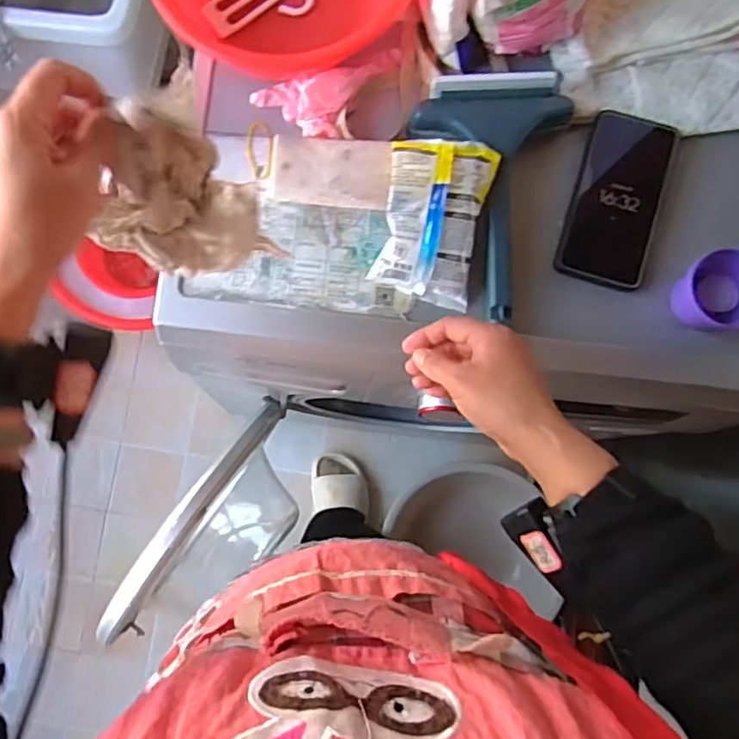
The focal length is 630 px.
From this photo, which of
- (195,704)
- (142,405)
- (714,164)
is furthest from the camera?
(142,405)

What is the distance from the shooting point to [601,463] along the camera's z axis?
41.5 centimetres

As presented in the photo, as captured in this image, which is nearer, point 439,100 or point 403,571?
point 403,571

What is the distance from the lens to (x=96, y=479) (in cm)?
132.8

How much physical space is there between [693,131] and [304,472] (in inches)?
38.21

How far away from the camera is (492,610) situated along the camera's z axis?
0.472 m

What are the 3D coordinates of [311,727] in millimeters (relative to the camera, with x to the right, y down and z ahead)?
(-26, 151, 264)

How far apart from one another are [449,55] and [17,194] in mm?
467

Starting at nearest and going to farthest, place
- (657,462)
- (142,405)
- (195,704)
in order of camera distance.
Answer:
1. (195,704)
2. (142,405)
3. (657,462)

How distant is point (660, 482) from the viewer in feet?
5.080

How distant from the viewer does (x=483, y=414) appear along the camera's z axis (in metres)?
0.455

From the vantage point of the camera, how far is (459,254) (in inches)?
23.18

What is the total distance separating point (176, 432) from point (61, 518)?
105.4 cm

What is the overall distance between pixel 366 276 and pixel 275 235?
0.095m

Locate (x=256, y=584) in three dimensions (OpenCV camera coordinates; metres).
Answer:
(-0.094, 0.171, 0.494)

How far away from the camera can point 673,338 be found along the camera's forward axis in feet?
2.206

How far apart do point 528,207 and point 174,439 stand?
1011mm

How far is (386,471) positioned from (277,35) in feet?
3.203

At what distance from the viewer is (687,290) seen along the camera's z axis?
0.598 metres

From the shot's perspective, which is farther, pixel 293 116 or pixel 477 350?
pixel 293 116

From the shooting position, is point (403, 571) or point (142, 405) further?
point (142, 405)

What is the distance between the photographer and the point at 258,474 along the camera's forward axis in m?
0.989

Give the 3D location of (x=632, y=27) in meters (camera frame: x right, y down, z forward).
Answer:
(0.240, -0.323, 0.639)
